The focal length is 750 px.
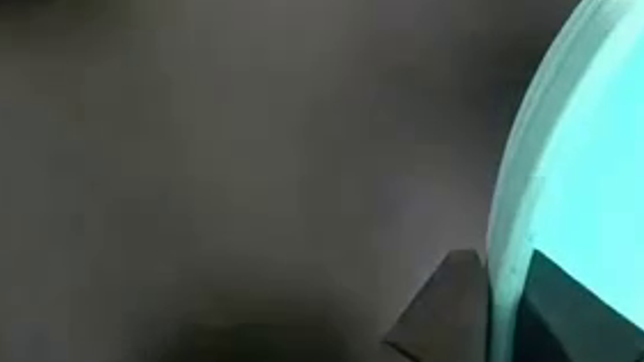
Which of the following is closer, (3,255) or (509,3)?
(509,3)

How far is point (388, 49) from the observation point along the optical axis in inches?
10.78

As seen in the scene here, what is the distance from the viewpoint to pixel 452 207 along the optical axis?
287 mm

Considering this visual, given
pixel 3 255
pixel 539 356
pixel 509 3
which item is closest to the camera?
pixel 539 356

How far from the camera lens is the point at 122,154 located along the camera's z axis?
289mm

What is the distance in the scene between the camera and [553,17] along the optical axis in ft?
0.878

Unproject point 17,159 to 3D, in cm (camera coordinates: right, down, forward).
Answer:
(-11.2, -0.9, 29.2)

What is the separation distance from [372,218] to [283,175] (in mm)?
38

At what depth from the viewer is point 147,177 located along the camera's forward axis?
0.952ft

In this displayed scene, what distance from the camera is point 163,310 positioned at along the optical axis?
302 millimetres

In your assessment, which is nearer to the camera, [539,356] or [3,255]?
[539,356]

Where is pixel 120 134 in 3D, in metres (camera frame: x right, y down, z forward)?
(-0.074, -0.018, 0.287)

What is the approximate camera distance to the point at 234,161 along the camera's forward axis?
287 millimetres

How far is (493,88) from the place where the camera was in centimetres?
27.5

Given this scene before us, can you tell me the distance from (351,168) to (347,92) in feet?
0.095

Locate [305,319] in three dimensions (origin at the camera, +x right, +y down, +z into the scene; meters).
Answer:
(-0.005, 0.055, 0.300)

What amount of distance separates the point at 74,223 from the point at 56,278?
0.077ft

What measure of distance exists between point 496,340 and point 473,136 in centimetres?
19.9

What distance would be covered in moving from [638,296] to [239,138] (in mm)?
188

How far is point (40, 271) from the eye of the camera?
30.1 centimetres

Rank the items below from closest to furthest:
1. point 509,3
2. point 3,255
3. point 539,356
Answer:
1. point 539,356
2. point 509,3
3. point 3,255

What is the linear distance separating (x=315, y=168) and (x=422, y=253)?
0.177 feet
